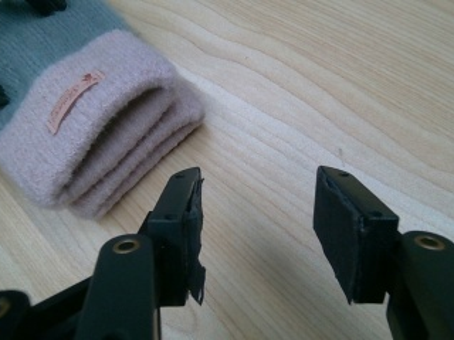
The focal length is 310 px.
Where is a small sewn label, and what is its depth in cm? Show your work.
Pixel: (92, 77)
Edges: (48, 126), (95, 71)
Apparent span = sqrt((95 - 48)**2 + (126 - 71)**2) = 72 px
Real span ~ 2.9 cm
Distance from the camera = focal length * real span / apparent span = 310 * 2.9 / 72 = 12.5 cm
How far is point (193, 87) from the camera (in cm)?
17.4
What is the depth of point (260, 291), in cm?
13.2
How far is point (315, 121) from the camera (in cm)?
16.1
